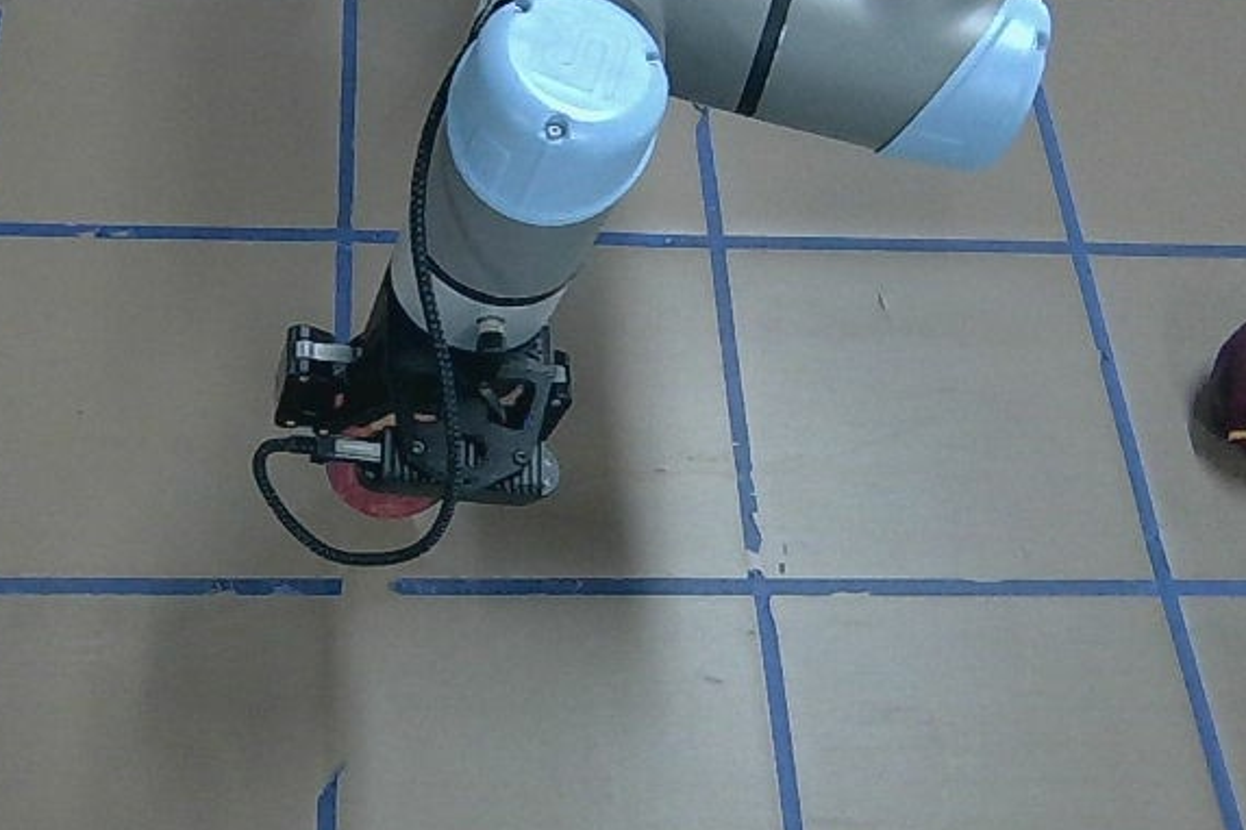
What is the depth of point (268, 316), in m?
0.941
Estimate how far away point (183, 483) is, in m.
0.875
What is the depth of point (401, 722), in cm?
81.8
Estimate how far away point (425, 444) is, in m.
0.637
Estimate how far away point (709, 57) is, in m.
0.607
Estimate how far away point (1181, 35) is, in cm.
109.1
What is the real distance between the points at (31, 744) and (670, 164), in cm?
53.9
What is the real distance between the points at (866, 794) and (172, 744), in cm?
37.0
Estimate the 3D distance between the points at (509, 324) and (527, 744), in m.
0.286
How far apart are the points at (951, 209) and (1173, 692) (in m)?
0.334
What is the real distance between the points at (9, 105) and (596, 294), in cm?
41.1
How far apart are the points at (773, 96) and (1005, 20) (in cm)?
9.3
